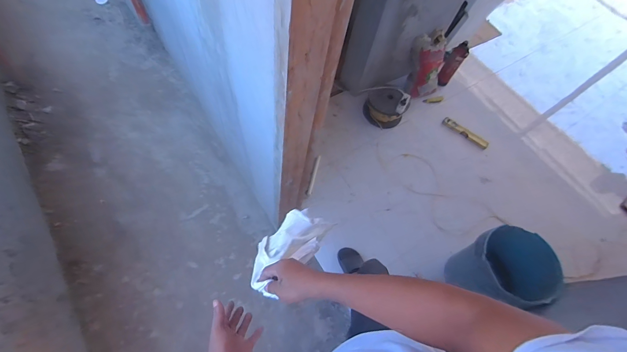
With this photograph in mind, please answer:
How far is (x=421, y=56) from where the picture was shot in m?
1.876

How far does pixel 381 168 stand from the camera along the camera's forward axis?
5.631ft

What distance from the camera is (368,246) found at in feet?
5.330

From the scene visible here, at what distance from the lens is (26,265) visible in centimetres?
116.2

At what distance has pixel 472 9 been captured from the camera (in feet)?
6.927

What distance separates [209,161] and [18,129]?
3.655 ft

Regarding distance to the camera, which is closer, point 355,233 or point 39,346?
point 39,346

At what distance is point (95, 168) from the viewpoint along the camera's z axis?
5.461 ft

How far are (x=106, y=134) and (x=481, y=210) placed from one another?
2401 millimetres

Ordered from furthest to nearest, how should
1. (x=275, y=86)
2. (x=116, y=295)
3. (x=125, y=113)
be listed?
(x=125, y=113), (x=116, y=295), (x=275, y=86)

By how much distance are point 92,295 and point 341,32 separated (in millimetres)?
1623

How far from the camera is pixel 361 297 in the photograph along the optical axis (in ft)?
1.527

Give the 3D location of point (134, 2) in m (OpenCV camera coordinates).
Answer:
(-1.243, -1.200, 2.010)

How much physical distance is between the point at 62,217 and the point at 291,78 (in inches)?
65.62

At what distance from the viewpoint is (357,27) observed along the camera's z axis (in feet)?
5.595

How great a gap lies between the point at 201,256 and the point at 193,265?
0.055 m

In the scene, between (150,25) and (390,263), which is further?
(150,25)

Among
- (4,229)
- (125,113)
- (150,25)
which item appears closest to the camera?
(4,229)

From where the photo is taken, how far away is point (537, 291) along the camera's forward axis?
3.556 feet

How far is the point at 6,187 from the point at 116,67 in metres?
1.116

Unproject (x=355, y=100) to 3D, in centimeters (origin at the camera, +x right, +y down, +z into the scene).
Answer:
(29.7, -52.7, 202.5)

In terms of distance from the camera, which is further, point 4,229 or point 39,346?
point 4,229

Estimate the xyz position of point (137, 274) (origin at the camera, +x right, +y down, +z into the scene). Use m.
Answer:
(-0.875, 0.492, 1.444)
